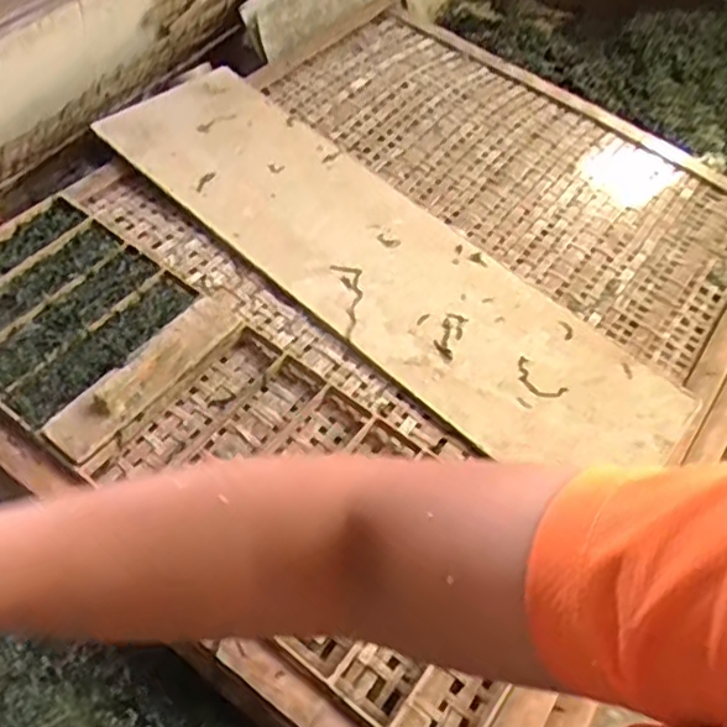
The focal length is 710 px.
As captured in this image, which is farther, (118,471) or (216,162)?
(216,162)

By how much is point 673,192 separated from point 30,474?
0.939m

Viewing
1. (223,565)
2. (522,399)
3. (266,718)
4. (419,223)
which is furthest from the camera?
(419,223)

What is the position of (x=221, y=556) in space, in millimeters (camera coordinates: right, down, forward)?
(-55, 75, 277)

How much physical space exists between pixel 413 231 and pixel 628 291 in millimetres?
296

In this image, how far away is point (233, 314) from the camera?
775mm

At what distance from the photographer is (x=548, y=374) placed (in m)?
0.811

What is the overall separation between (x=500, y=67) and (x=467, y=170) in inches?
8.90

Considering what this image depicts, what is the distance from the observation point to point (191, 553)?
0.911 feet

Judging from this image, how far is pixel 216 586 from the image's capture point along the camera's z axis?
0.910 feet

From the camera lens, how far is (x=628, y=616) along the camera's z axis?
202 mm

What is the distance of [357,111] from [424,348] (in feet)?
1.367

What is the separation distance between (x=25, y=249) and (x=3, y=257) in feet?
0.083

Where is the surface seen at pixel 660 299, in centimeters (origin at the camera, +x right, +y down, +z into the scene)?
(39.2, -8.4, 94.0)

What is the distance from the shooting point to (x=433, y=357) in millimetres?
799

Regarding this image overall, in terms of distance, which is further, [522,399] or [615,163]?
[615,163]

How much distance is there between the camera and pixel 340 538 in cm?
27.0

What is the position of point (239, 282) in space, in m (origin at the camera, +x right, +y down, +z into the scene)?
(-0.144, -0.094, 0.826)

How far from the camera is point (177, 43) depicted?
3.543ft

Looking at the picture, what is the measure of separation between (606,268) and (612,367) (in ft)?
0.603

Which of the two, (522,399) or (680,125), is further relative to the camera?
(680,125)

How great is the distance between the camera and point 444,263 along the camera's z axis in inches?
34.82

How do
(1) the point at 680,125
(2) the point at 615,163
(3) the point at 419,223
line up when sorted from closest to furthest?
(3) the point at 419,223 → (2) the point at 615,163 → (1) the point at 680,125
